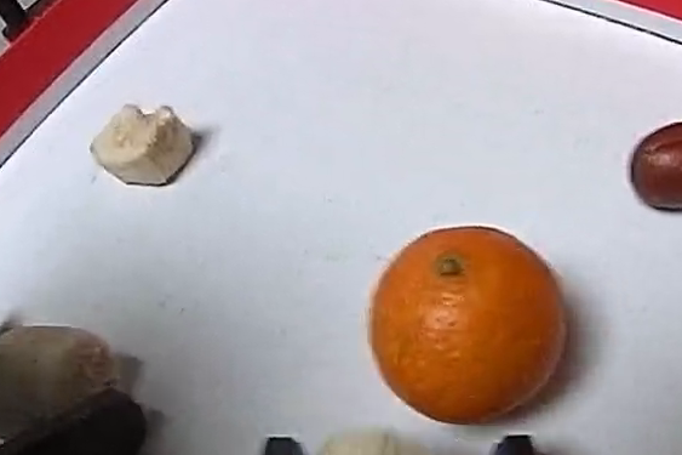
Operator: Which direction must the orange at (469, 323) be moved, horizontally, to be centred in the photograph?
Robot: left
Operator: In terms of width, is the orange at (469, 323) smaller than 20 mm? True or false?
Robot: False
